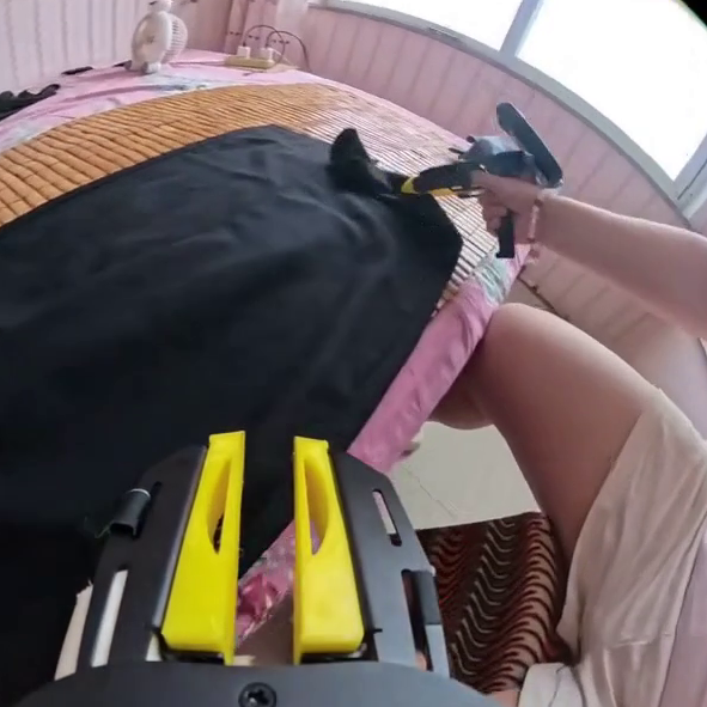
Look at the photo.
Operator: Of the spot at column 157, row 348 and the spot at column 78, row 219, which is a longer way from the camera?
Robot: the spot at column 78, row 219
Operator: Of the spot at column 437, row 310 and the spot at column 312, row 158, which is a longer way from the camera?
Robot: the spot at column 312, row 158
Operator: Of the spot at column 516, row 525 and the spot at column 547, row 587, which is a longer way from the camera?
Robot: the spot at column 516, row 525
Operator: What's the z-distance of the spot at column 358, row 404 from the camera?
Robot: 34.8 cm
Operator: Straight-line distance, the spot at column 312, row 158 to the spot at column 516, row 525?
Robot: 79.4 cm
